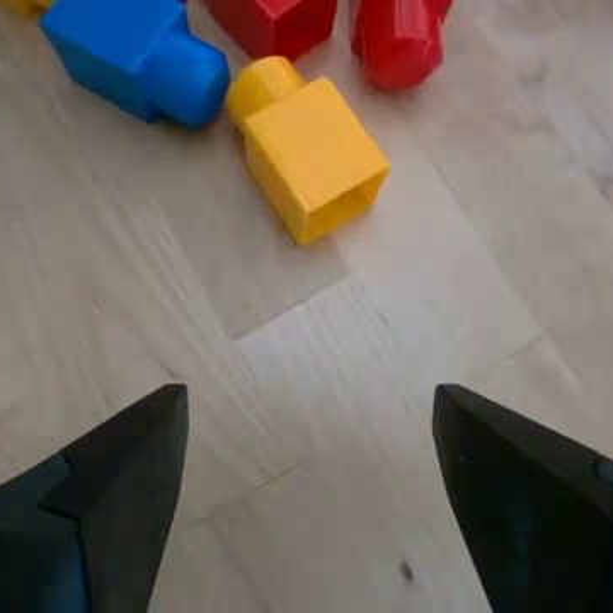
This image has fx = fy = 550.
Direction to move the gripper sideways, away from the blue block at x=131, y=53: right.
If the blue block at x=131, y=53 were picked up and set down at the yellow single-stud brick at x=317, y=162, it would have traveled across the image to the right.
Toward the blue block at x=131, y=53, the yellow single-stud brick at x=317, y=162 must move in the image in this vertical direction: up.
